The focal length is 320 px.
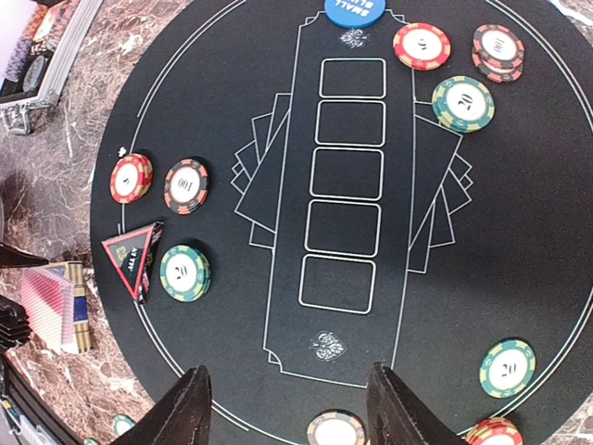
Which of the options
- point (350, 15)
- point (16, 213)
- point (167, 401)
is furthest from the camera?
point (16, 213)

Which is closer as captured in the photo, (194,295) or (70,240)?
(194,295)

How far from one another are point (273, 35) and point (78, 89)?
0.258 m

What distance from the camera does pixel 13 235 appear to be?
0.327 metres

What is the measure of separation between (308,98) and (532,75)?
6.72 inches

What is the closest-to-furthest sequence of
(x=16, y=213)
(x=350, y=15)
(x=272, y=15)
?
(x=350, y=15) → (x=272, y=15) → (x=16, y=213)

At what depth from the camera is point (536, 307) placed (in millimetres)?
155

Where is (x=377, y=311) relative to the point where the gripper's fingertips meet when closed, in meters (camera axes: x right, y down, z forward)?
(0.055, 0.003, 0.093)

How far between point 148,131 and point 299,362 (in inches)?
8.87

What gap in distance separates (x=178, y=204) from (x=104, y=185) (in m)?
0.102

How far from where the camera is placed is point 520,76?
16.8cm

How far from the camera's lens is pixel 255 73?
0.749 ft

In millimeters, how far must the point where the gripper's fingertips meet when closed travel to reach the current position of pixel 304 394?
120

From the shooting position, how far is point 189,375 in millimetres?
83

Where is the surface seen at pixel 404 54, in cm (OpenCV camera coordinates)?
(7.9, -11.5, 18.6)

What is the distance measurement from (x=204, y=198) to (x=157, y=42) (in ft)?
0.606

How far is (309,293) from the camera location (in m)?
0.200

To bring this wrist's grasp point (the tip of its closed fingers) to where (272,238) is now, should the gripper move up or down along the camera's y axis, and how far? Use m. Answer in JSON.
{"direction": "up", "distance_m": 0.041}

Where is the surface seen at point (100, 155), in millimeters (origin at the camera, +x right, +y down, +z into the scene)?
(-186, -67, 273)

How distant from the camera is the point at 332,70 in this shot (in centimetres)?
21.0

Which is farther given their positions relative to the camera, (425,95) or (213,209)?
(213,209)

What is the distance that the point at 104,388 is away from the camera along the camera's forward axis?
0.251 m

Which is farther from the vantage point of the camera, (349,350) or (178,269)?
(178,269)

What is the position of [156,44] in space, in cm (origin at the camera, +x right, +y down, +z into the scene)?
(-13.3, -18.0, 26.7)

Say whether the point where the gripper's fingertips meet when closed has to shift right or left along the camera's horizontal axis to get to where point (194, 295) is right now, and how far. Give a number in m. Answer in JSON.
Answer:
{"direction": "left", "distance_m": 0.067}

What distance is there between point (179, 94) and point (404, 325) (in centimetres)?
25.1

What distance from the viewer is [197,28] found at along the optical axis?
0.830 feet
